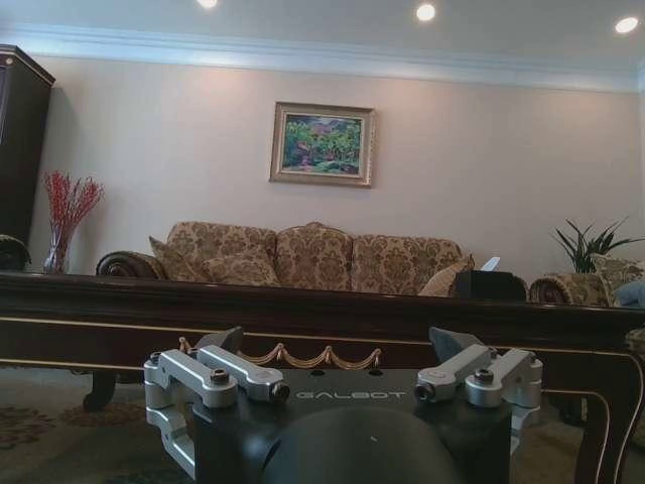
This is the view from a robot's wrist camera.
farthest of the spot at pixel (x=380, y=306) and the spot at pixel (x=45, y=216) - the spot at pixel (x=45, y=216)
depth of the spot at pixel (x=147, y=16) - 3.0 m
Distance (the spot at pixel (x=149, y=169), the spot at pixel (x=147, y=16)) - 1.2 m
